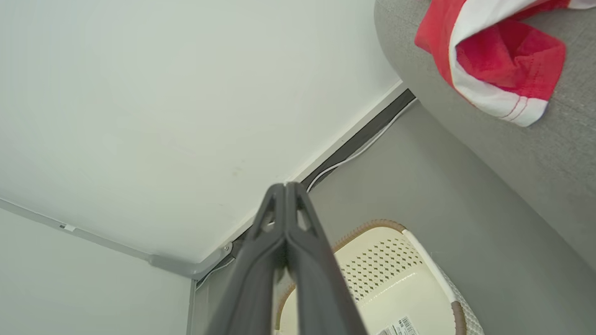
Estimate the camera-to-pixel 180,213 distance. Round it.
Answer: 31 inches.
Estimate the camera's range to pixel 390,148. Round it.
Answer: 27 inches.
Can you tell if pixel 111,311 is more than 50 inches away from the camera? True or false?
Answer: False.
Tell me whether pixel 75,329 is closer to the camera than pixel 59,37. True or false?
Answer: False.
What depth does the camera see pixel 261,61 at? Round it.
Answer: 23 inches.
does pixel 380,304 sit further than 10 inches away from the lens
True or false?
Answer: True.
